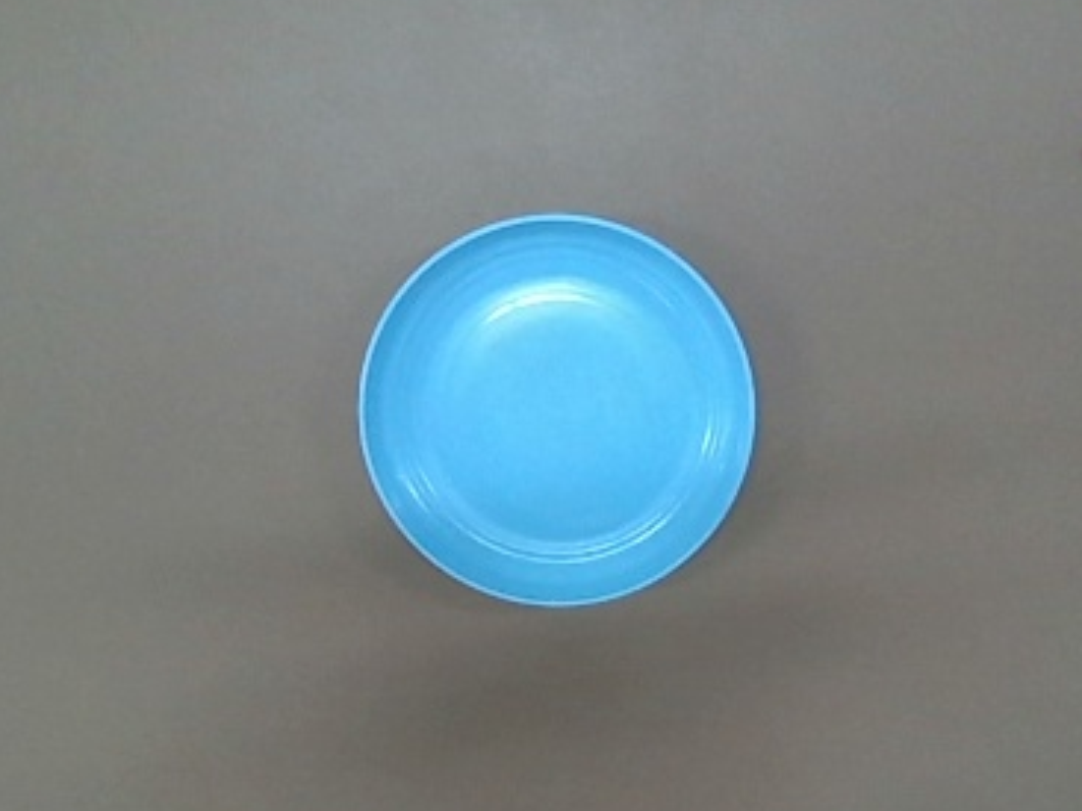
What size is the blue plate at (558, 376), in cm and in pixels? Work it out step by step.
Real span ≈ 19.6 cm
Opposite edges: (361, 409), (753, 409)
Span in the image = 753 - 361 = 392 px
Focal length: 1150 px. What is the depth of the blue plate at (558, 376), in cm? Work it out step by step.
Distance from the camera = focal length · real span / span in the image = 1150 · 19.6 / 392 = 57.5 cm
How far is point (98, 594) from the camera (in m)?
0.606
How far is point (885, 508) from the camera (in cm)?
61.2
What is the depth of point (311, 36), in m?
0.554
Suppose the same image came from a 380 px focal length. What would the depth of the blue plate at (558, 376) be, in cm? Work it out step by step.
Distance from the camera = focal length · real span / span in the image = 380 · 19.6 / 392 = 19.0 cm
